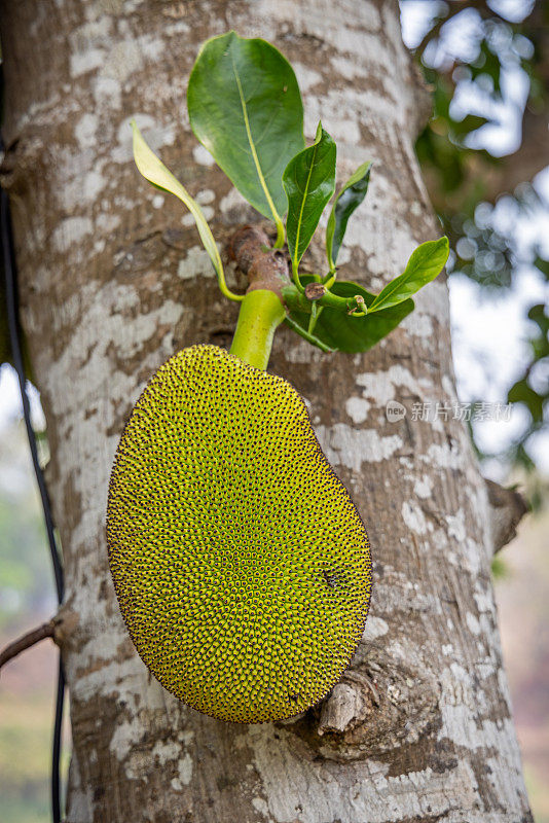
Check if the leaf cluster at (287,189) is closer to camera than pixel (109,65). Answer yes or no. yes
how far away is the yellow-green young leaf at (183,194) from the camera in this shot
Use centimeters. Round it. It's roughly 86 cm from the lens.
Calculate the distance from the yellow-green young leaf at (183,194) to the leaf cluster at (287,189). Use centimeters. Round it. Somewhere around 8 cm.
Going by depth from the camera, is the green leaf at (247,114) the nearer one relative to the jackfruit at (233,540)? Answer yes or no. no
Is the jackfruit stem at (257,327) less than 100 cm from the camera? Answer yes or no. yes
